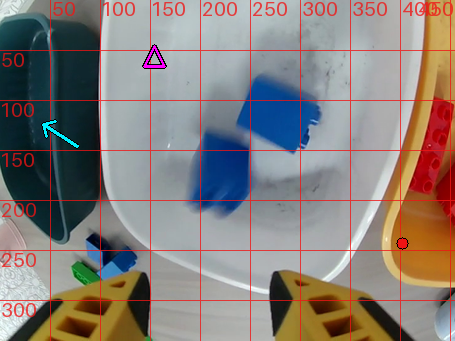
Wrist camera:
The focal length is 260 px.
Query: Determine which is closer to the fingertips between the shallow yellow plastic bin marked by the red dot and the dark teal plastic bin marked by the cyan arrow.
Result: the shallow yellow plastic bin
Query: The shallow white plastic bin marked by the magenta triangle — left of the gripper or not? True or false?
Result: true
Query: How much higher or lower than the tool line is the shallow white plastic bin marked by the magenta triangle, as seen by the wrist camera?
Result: 6.8 centimeters up
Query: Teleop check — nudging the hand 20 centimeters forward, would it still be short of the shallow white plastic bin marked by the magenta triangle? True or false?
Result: false
